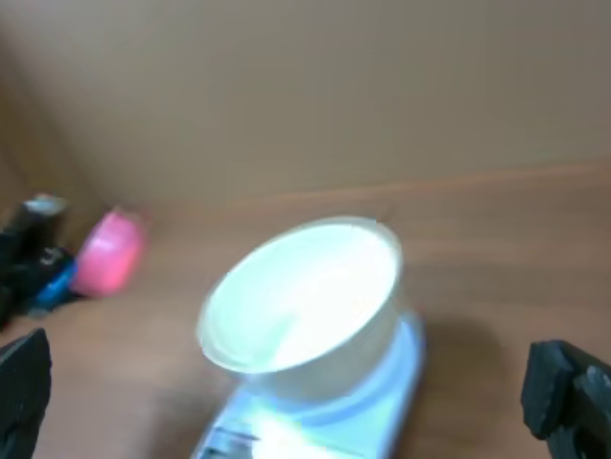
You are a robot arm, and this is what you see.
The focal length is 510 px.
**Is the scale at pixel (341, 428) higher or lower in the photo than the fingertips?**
lower

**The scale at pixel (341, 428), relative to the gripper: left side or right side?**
right

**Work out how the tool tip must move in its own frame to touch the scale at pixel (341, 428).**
right by 3.2 cm, down by 25.0 cm, forward by 18.8 cm

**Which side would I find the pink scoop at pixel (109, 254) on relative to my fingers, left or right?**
left

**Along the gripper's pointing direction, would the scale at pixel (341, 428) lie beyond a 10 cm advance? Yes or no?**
yes

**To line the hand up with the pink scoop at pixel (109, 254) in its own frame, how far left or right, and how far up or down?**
left by 16.3 cm, down by 16.9 cm

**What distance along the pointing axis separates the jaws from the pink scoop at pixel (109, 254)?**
29.4 cm

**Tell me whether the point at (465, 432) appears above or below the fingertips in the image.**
below

